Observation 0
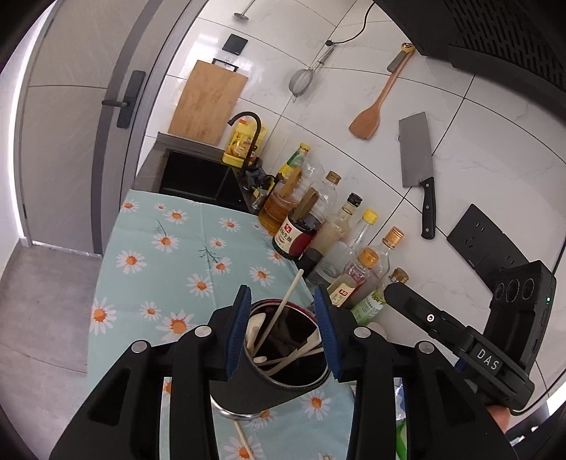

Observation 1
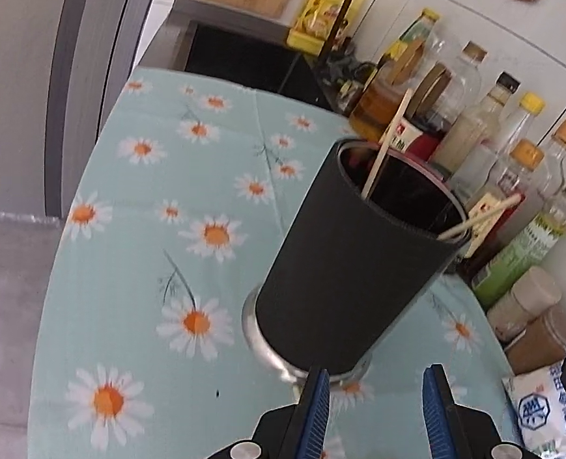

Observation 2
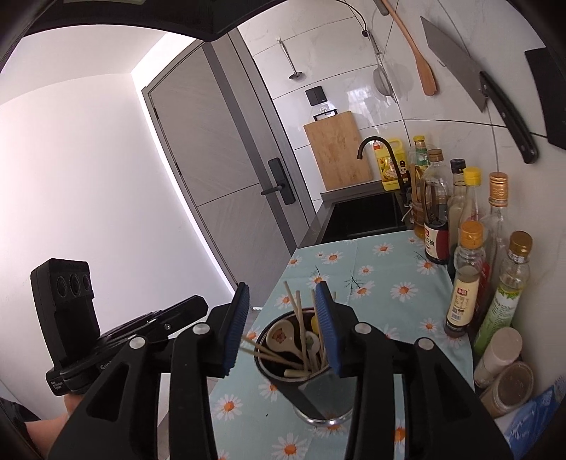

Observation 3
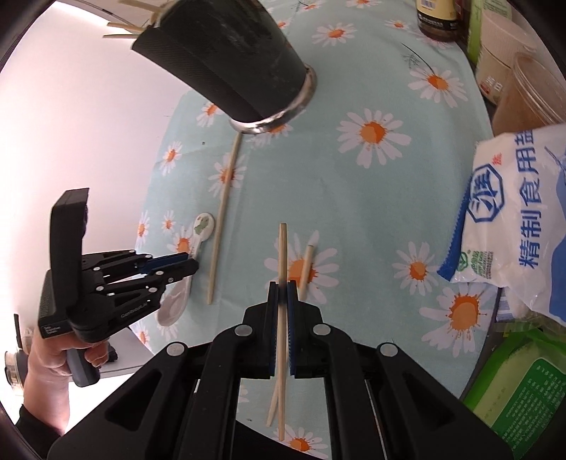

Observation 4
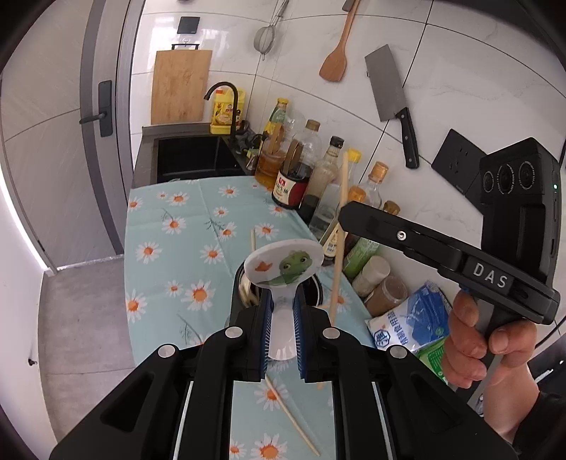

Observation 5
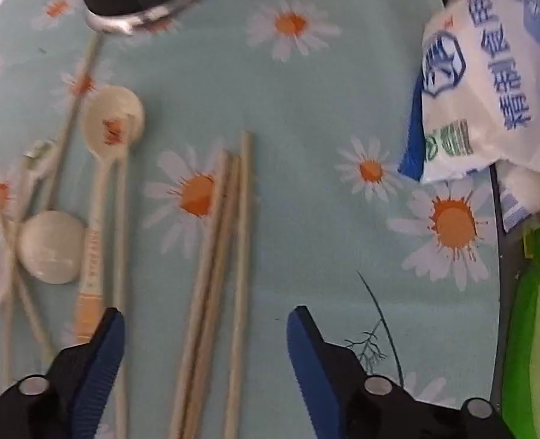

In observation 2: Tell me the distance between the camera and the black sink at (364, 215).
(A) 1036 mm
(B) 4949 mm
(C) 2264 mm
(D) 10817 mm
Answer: (A)
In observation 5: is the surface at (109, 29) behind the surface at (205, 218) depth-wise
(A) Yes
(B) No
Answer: (A)
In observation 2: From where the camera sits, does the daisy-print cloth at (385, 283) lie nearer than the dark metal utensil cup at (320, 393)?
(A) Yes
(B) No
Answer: (B)
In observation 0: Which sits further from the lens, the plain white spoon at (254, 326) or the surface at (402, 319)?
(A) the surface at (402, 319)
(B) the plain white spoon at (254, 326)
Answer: (A)
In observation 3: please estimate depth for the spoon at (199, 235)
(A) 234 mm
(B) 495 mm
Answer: (A)
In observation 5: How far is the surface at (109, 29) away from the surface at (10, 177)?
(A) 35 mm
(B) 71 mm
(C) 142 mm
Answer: (C)
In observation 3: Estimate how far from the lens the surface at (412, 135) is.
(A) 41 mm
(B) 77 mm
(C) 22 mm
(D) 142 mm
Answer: (D)
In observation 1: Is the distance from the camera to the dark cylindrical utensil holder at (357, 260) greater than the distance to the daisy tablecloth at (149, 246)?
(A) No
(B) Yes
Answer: (A)
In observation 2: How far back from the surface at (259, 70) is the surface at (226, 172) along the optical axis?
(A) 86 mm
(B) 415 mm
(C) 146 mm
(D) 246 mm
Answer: (B)
